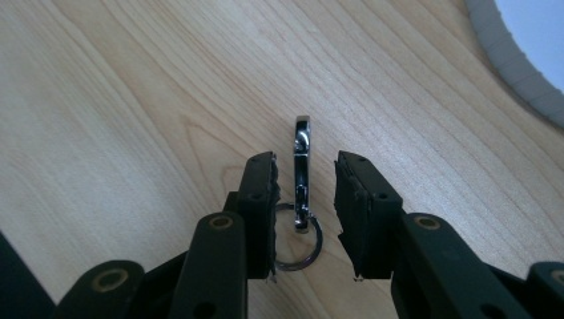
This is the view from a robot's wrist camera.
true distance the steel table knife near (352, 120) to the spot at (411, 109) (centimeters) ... not found
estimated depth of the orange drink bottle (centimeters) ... not in view
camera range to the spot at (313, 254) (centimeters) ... 12.8
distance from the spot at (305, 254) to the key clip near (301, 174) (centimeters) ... 3.9
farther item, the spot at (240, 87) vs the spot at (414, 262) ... spot at (240, 87)
